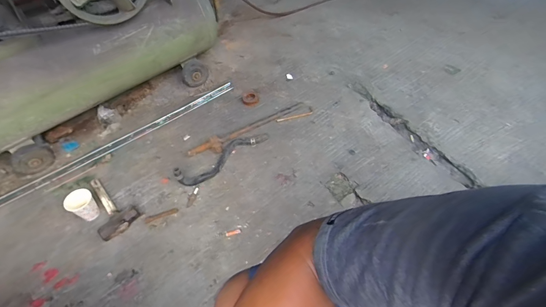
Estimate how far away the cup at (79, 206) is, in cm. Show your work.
Opposite edges: (73, 190), (89, 221)
Real size ≈ 10.6 cm
Size in the image = √((89 − 73)² + (221 − 190)²) = 35 px
Focal length ≈ 300 px
Distance = focal length × real size / size in the image = 300 × 10.6 / 35 = 90.9 cm
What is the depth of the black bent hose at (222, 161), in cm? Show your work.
Opposite edges: (177, 180), (267, 135)
Real size ≈ 35.0 cm
Size in the image = √((267 − 177)² + (180 − 135)²) = 101 px
Distance = focal length × real size / size in the image = 300 × 35.0 / 101 = 104.0 cm
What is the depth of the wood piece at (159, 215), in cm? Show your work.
Opposite edges: (144, 221), (178, 208)
Real size ≈ 11.3 cm
Size in the image = √((178 − 144)² + (221 − 208)²) = 36 px
Distance = focal length × real size / size in the image = 300 × 11.3 / 36 = 94.2 cm
